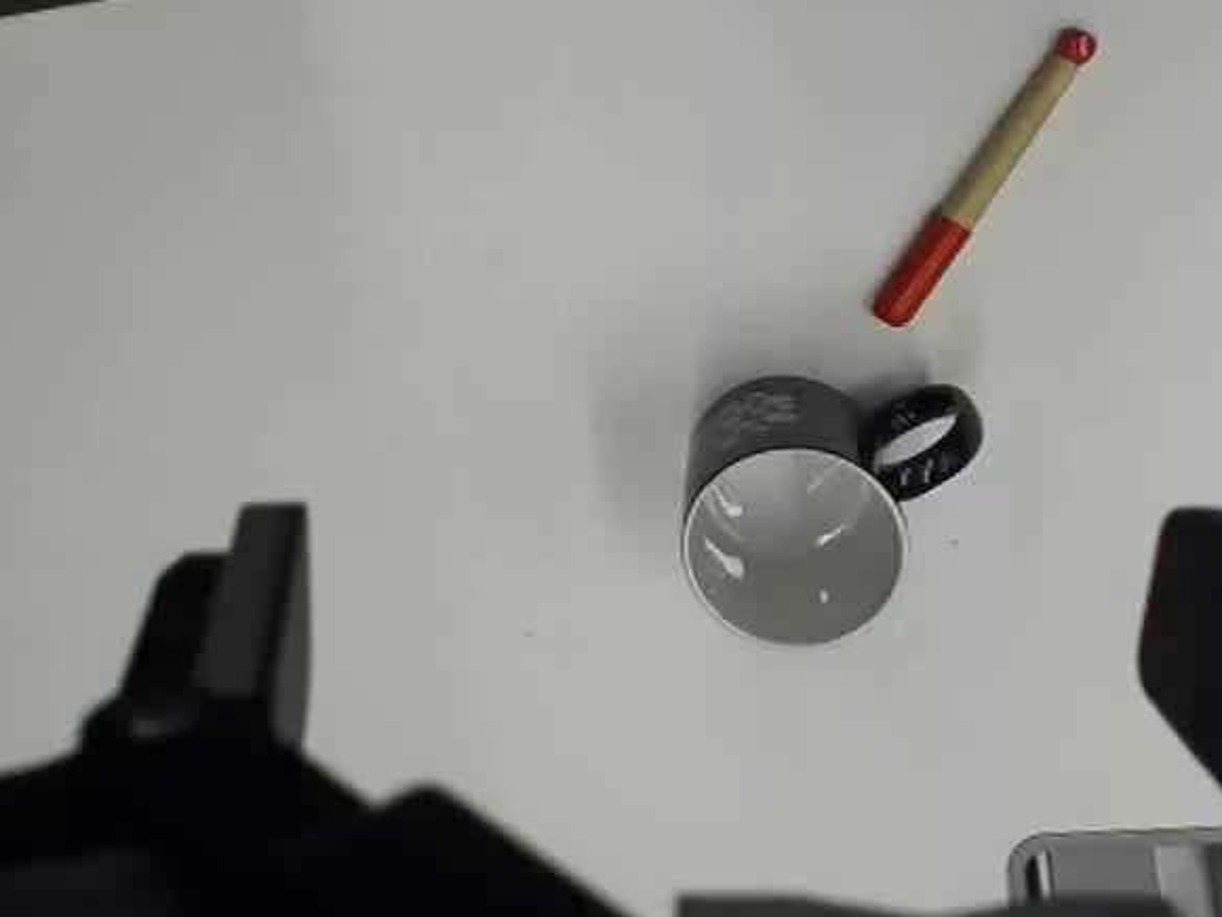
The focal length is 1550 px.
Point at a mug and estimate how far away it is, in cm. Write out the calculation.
Location: (797, 544)
Opposite edges: (823, 642), (838, 391)
Size in the image = sqrt((838 - 823)^2 + (642 - 391)^2) = 251 px
True size ≈ 10.9 cm
Depth = focal length * true size / size in the image = 1550 * 10.9 / 251 = 67.3 cm
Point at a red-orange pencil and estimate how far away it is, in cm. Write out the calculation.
Location: (947, 232)
Opposite edges: (884, 322), (1082, 31)
Size in the image = sqrt((1082 - 884)^2 + (322 - 31)^2) = 352 px
True size ≈ 13.8 cm
Depth = focal length * true size / size in the image = 1550 * 13.8 / 352 = 60.8 cm
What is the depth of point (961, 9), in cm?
62.7
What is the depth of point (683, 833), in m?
0.753
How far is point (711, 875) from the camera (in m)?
0.756
